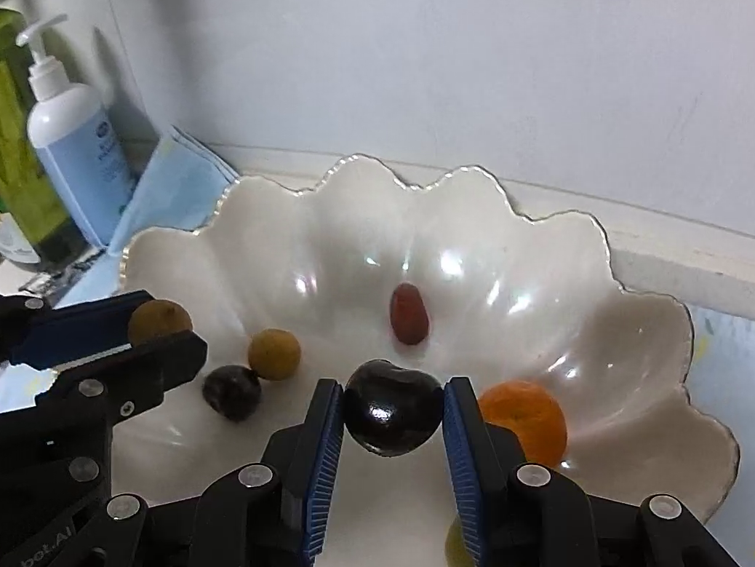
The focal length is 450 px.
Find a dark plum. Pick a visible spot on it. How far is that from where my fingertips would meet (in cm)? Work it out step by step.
Where the fingertips would meet: at (396, 393), depth ≈ 12.9 cm
Dark plum: at (390, 415), depth ≈ 11.0 cm
Forward = object depth - fingertip depth = 11.0 - 12.9 = -1.9 cm
Right of the fingertips ≈ -0.2 cm
Down from the fingertips ≈ 0.1 cm
Straight-line distance = sqrt(forward^2 + right^2 + down^2) = sqrt((-1.9)^2 + (-0.2)^2 + 0.1^2) = 1.9 cm
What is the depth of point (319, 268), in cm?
24.2
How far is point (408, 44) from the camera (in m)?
0.195
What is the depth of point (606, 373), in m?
0.171
